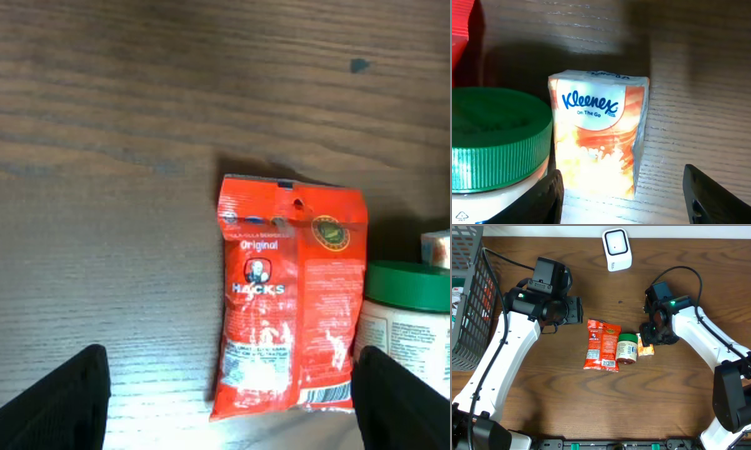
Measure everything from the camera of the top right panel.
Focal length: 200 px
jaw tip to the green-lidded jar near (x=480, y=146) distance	6.1 centimetres
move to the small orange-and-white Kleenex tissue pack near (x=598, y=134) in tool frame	Left: 1.0 centimetres / up: 1.6 centimetres / forward: 2.0 centimetres
